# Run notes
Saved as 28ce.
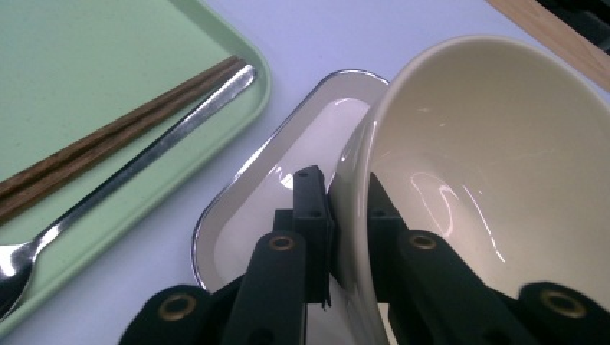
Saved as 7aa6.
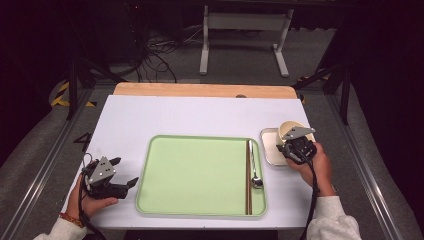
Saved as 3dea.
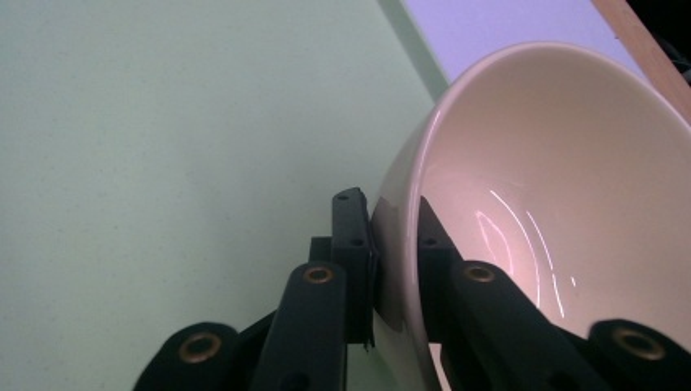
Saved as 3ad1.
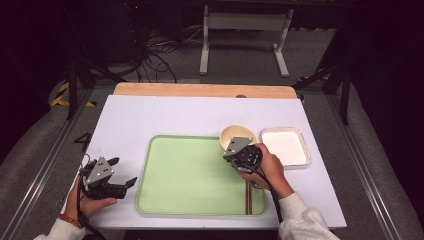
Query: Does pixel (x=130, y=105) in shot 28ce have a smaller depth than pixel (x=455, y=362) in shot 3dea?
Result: No
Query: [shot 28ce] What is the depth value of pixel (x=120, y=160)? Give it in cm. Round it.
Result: 15
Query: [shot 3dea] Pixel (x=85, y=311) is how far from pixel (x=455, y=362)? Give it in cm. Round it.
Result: 13
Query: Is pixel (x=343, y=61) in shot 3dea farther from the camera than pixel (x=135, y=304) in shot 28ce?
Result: Yes
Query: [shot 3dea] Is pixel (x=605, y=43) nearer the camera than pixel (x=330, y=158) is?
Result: No
